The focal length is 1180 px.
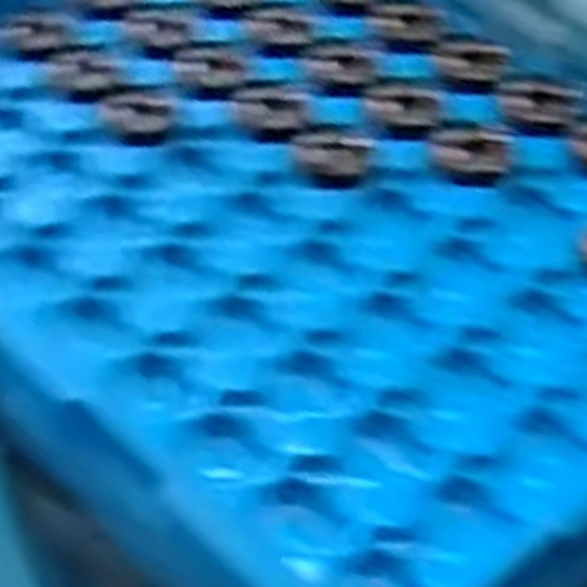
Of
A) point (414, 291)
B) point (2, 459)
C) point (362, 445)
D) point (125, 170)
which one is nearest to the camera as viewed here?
point (362, 445)

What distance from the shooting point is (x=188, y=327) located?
43.5 centimetres

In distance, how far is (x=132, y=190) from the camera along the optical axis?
1.588ft

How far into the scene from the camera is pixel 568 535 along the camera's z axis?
352mm

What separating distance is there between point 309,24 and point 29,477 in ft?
1.244

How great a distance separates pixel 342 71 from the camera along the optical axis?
51.8 centimetres

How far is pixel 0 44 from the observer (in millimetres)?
539

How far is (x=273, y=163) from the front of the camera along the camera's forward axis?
0.482 meters

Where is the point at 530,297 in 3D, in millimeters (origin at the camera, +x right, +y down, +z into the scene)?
(86, 1, 428)

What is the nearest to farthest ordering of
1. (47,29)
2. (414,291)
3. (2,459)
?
(414,291) < (47,29) < (2,459)

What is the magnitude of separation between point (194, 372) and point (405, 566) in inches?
4.30

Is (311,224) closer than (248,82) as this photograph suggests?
Yes

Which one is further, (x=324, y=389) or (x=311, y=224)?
(x=311, y=224)

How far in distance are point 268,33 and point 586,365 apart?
221mm

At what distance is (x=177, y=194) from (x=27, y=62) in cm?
10.7

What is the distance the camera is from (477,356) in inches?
16.29

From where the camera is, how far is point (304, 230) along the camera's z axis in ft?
1.516

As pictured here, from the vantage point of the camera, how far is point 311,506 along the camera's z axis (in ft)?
1.242

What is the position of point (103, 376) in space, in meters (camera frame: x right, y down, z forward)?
(-0.066, 0.029, 0.414)

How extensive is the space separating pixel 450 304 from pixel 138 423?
12.1cm

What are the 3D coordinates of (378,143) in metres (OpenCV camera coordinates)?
(0.035, -0.060, 0.484)

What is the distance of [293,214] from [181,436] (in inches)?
4.44

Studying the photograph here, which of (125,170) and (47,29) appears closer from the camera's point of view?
(125,170)
